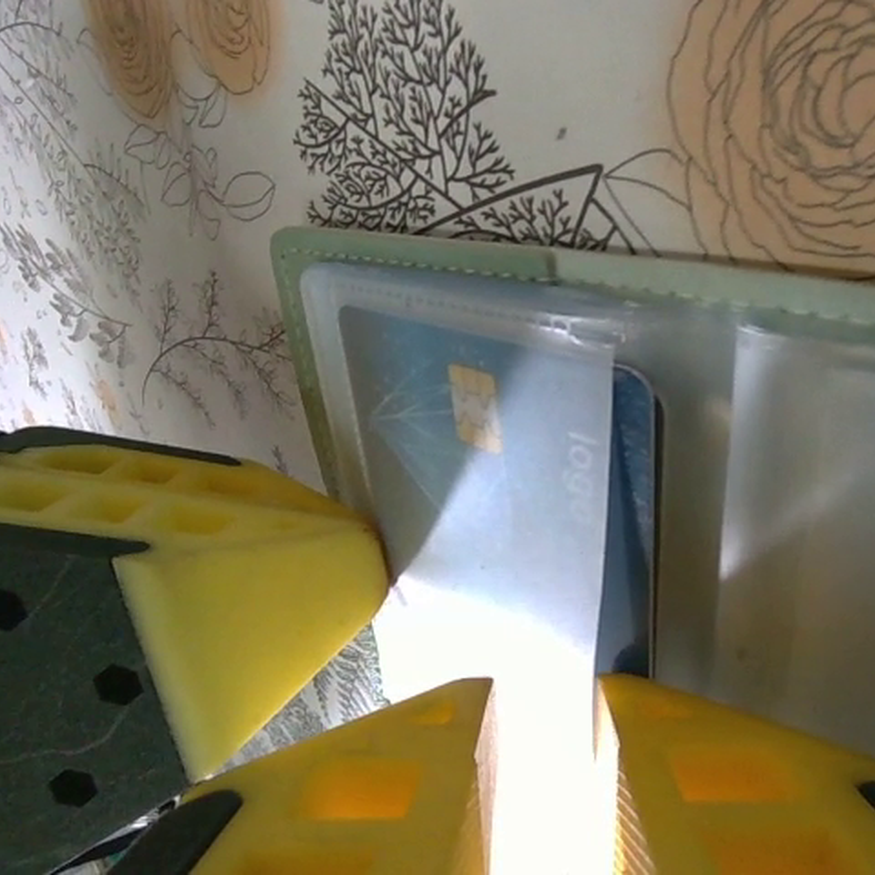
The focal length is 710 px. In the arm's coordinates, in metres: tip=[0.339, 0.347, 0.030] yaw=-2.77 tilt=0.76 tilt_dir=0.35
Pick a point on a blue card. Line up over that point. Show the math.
Blue card: at (496, 493)
Spot straight below the gripper: (584, 677)
Offset right in the picture ≈ -0.014 m
Offset up in the picture ≈ 0.024 m
Picture right, in the arm's axes = (cos(yaw), sin(yaw)) = (cos(-2.77), sin(-2.77)) = (-0.932, -0.363)
Picture up, in the arm's axes = (-sin(yaw), cos(yaw)) = (0.363, -0.932)
Move = offset right * picture right + offset up * picture up = -0.014 * (-0.932, -0.363) + 0.024 * (0.363, -0.932) = (0.022, -0.017) m
Target = tip + move = (0.339, 0.347) + (0.022, -0.017) = (0.361, 0.330) m
Distance to move = sqrt(0.022^2 + (-0.017)^2) = 0.028 m
Lined up before moving (within 0.02 m)? 0.028 >= 0.02, so no
